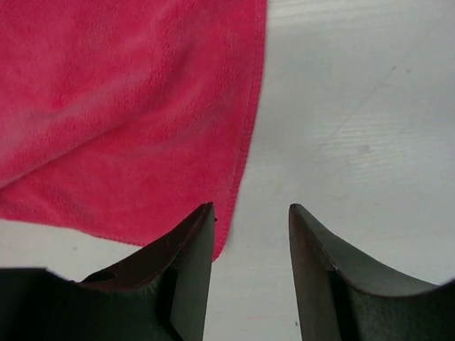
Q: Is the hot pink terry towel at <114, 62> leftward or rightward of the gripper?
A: Left.
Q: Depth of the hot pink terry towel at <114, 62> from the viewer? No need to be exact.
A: 206 mm.
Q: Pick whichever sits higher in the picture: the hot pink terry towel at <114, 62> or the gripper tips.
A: The hot pink terry towel at <114, 62>.
